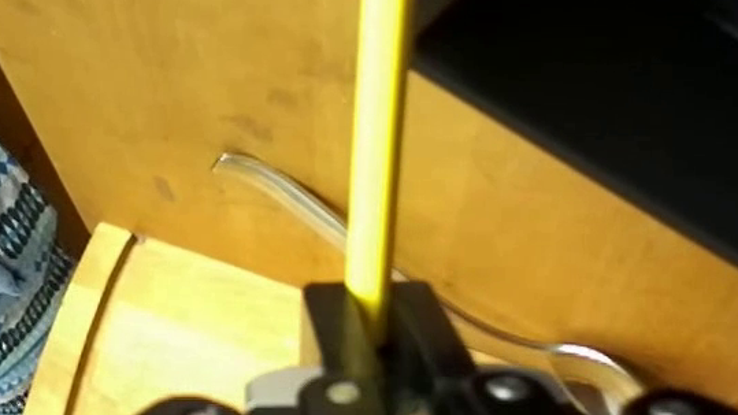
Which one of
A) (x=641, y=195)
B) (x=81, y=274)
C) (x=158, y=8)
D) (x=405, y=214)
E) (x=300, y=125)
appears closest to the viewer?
(x=641, y=195)

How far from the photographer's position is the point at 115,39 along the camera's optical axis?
315 millimetres

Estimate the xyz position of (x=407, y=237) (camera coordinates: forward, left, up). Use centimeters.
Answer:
(37.0, -1.3, -1.1)

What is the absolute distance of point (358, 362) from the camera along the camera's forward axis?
0.460ft

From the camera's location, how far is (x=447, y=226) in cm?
35.3

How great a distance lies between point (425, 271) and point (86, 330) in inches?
6.22

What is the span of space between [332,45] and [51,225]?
6.058ft

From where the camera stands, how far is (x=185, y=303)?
1.459 feet

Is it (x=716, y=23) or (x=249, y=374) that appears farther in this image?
(x=249, y=374)

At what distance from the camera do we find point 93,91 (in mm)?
352

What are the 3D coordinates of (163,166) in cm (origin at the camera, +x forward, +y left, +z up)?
(38.9, 8.1, 1.6)

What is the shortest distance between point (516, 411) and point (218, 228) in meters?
0.304

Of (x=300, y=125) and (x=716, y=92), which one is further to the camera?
(x=300, y=125)

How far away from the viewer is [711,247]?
20.6cm

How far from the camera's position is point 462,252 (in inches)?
14.43

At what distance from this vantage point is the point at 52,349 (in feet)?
1.423

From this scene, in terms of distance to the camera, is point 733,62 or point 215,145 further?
point 215,145

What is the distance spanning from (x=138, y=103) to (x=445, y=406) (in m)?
0.237

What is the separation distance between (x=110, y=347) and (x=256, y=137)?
0.148m

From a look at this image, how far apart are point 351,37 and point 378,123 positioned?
0.129 metres

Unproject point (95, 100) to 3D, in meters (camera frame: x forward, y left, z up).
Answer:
(0.357, 0.100, 0.039)

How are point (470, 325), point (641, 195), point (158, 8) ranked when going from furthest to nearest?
1. point (470, 325)
2. point (158, 8)
3. point (641, 195)

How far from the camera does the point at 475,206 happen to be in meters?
0.334
